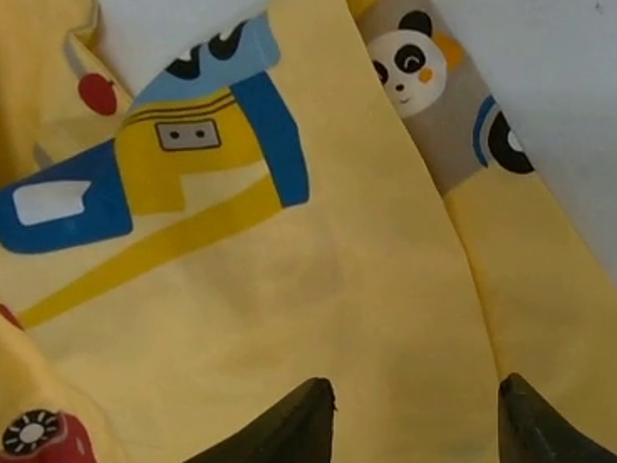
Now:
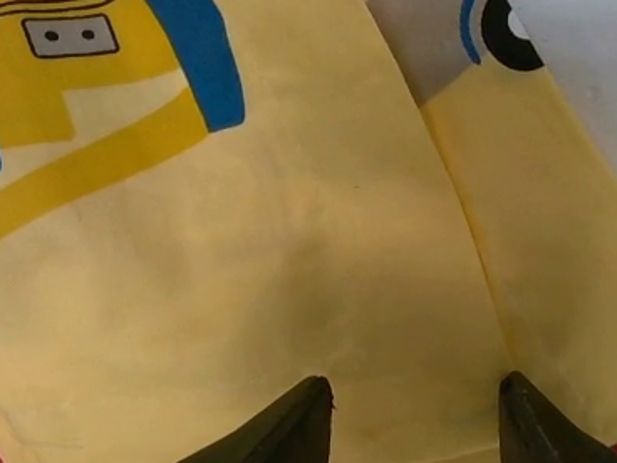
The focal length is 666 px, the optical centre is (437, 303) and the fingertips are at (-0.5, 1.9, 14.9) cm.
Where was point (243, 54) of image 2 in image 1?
[310, 152]
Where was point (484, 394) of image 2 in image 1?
[481, 425]
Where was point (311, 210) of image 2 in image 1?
[353, 269]
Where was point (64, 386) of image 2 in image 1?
[156, 396]
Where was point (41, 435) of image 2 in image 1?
[133, 435]
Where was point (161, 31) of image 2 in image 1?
[252, 133]
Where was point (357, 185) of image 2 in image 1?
[390, 251]
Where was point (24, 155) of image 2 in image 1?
[149, 220]
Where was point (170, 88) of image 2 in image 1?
[255, 174]
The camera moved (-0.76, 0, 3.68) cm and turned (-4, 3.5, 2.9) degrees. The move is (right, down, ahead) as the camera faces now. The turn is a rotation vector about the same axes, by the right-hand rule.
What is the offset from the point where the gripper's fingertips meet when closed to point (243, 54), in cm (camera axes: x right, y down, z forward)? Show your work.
In image 1: (310, 152)
Lens distortion: small
With the camera's turn undone = (310, 152) rotated by (4, -3.5, -2.9) degrees = (256, 108)
Parallax in y = 108 - 54 = 54 px
Pixels from centre = 108 - 303 = -195 px
Depth = (focal length · move down - pixels from centre · move ahead) / parallax = (666 · 0 - (-195) · 3.68) / 54 = (0 - (-717.6)) / 54 = 717.6 / 54 = 13.3 cm
Right of the camera = (x - centre x) · depth / focal length = (243 - 437) · 13.3 / 666 = -3.9 cm
Down from the camera = (y - centre y) · depth / focal length = (54 - 303) · 13.3 / 666 = -5.0 cm
Offset = (right, down, depth) - fingertips = (-3.9, -5.0, 13.3) - (-0.5, 1.9, 14.9) = (-3.4, -6.9, -1.6) cm
Would closing now pinch that exact spot? no
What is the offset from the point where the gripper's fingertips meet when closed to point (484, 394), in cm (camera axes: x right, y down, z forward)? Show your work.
In image 1: (481, 425)
Lens distortion: small
With the camera's turn undone = (481, 425) rotated by (4, -3.5, -2.9) degrees = (445, 376)
Parallax in x = 445 - 484 = -39 px
Pixels from centre = 445 - 437 = 8 px
Depth = (focal length · move right - pixels from centre · move ahead) / parallax = (666 · (-0.76) - 8 · 3.68) / (-39) = (-506.16 - 29.44) / (-39) = -535.6 / (-39) = 13.7 cm
Right of the camera = (x - centre x) · depth / focal length = (484 - 437) · 13.7 / 666 = 1.0 cm
Down from the camera = (y - centre y) · depth / focal length = (394 - 303) · 13.7 / 666 = 1.9 cm
Offset = (right, down, depth) - fingertips = (1.0, 1.9, 13.7) - (-0.5, 1.9, 14.9) = (1.5, 0.0, -1.2) cm
Would closing now pinch that exact spot? yes
